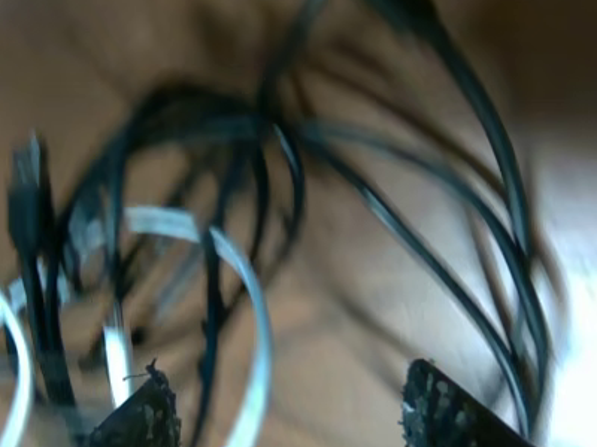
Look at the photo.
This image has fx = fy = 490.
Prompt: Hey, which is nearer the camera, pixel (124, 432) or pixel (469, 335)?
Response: Pixel (124, 432).

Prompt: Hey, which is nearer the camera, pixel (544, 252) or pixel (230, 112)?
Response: Pixel (544, 252).

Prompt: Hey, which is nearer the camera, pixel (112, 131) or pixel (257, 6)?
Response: Pixel (257, 6).

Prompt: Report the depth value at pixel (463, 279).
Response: Around 0.155 meters.

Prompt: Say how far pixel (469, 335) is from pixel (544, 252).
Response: Around 0.038 meters.

